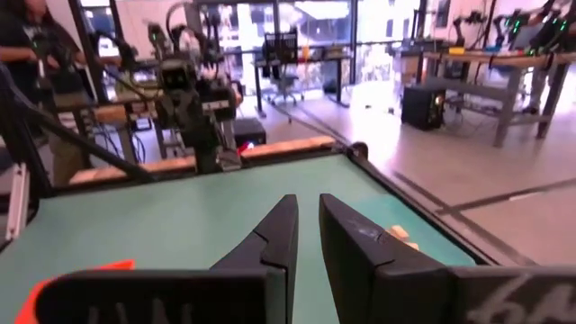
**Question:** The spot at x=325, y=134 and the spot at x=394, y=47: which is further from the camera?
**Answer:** The spot at x=394, y=47.

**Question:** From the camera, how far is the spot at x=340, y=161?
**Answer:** 0.78 m.

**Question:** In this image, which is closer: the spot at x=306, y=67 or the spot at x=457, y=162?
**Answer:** The spot at x=457, y=162.

